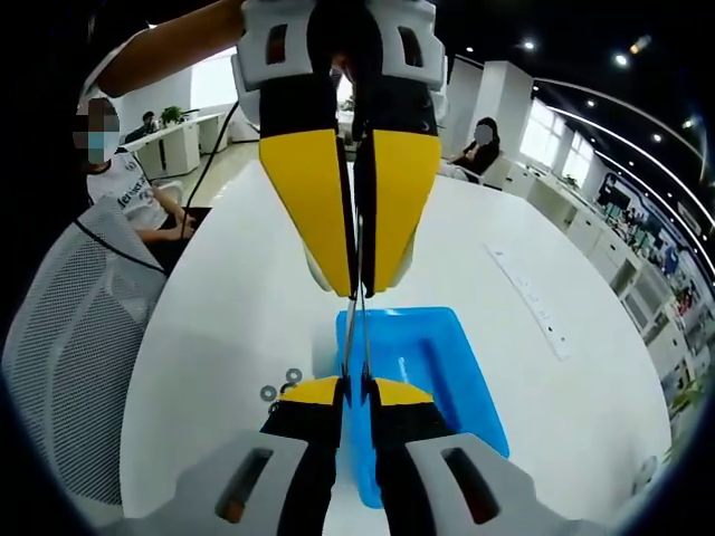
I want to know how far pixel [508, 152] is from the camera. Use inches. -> That's 135.5 in.
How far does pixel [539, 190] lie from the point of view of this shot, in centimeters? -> 220.6 cm or so.
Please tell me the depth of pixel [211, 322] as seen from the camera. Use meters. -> Looks like 0.231 m.
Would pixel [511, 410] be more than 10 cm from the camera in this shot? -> yep
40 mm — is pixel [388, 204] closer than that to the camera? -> nope
